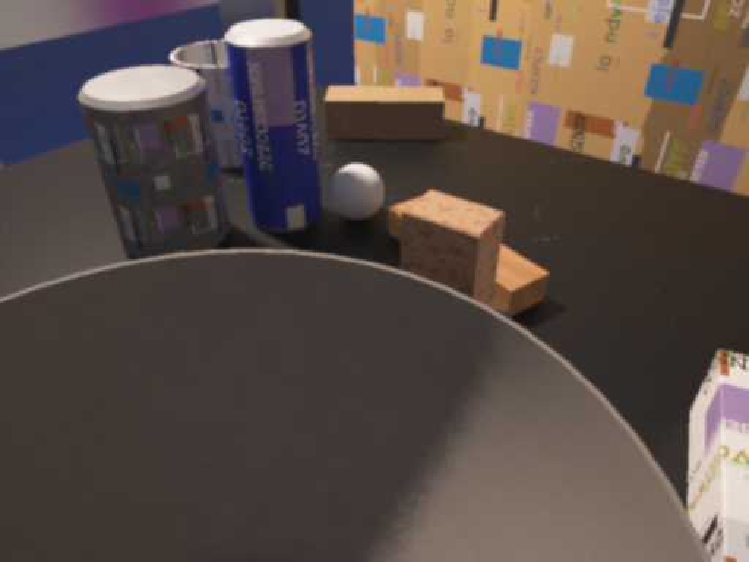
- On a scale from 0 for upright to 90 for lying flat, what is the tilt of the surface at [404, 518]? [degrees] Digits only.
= 41
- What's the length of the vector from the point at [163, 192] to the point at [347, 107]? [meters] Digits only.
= 0.236
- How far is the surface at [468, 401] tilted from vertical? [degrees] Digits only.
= 21
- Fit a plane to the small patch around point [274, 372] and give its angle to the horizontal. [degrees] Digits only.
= 62
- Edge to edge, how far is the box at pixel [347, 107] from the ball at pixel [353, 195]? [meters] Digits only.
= 0.125
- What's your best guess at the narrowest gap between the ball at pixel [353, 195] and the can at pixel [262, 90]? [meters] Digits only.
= 0.007
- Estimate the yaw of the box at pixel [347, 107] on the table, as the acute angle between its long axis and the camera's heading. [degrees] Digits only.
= 88
